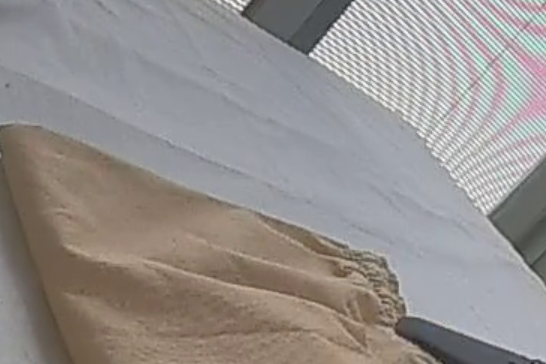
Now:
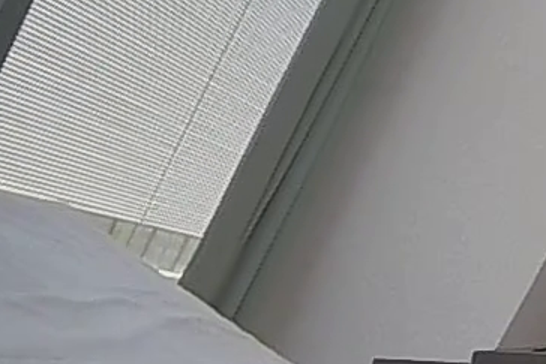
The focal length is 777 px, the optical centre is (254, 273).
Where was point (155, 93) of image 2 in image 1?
[513, 37]
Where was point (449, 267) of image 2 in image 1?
out of view
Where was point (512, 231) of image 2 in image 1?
out of view
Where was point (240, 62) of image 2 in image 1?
out of view
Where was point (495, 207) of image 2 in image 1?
out of view
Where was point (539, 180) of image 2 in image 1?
out of view
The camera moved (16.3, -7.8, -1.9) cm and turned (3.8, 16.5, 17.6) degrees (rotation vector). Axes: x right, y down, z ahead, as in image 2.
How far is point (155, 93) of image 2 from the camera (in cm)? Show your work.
Same point in image 1: (513, 37)
Lens distortion: too large to triangulate
Depth ≈ 190.8 cm
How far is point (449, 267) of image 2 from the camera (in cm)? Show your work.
Same point in image 1: out of view, so can't triangulate
Depth ≈ 215.2 cm
